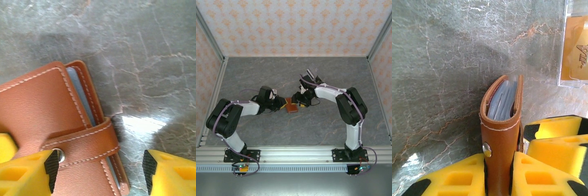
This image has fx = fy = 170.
**Question:** Find the gripper displacement, left-right and up-down in the camera view, that aligns it with the holder at [501, 125]. Measure in centimeters. Round it. Tell me briefly.
**Answer:** Needs 0 cm to the right and 4 cm up to point at the holder at [501, 125].

